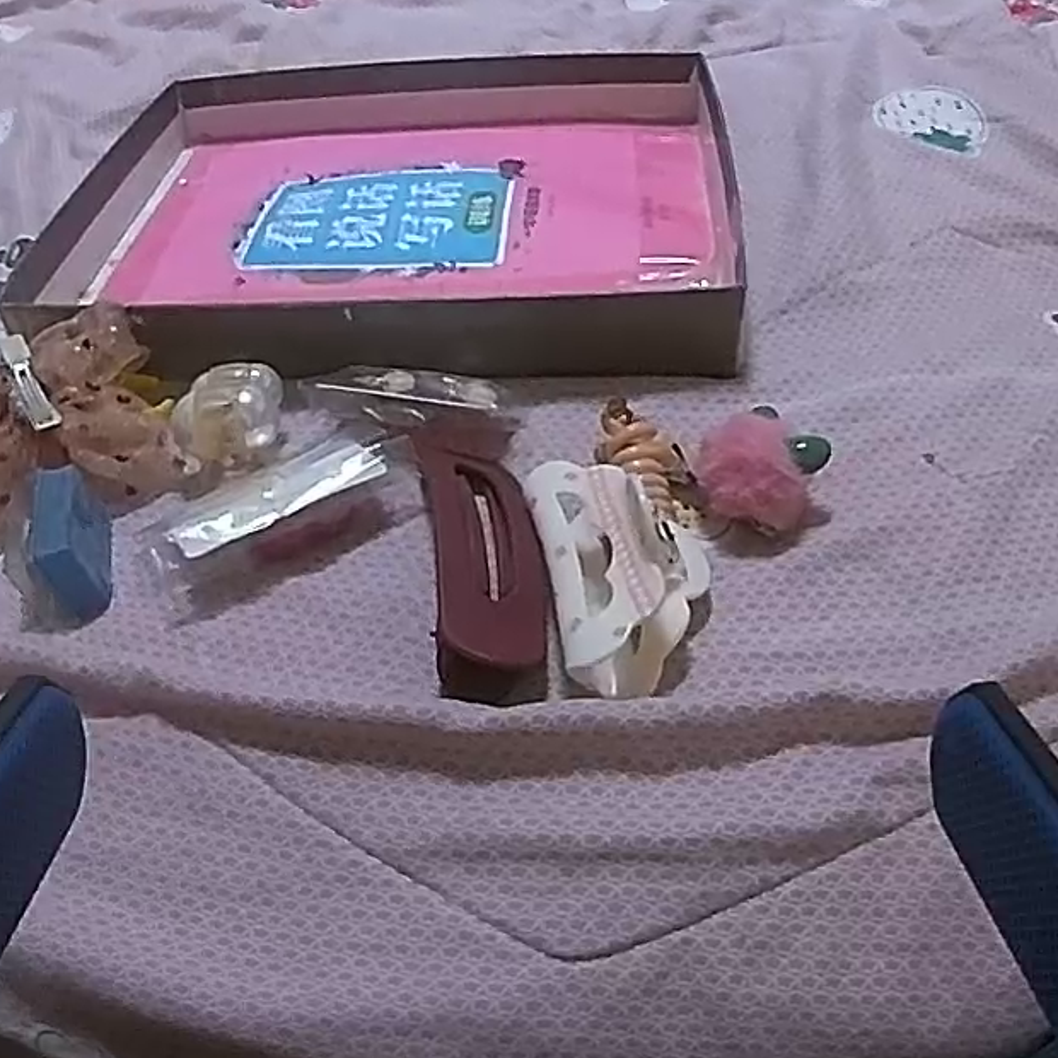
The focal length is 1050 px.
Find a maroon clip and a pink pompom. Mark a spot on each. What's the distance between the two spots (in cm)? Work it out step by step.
Maroon clip: at (476, 570), depth ≈ 29.5 cm
Pink pompom: at (758, 468), depth ≈ 30.7 cm
Difference across the image ≈ 8.8 cm
Depth difference = 30.7 - 29.5 = 1.2 cm
Distance = sqrt(difference across the image^2 + depth difference^2) = sqrt(8.8^2 + 1.2^2) = 8.9 cm
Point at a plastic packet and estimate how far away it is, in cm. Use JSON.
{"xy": [272, 502], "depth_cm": 32.4}
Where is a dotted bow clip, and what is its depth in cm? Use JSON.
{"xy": [41, 425], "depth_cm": 34.0}
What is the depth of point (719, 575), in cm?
30.6
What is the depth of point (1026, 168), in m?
0.464
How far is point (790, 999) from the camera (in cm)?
21.5
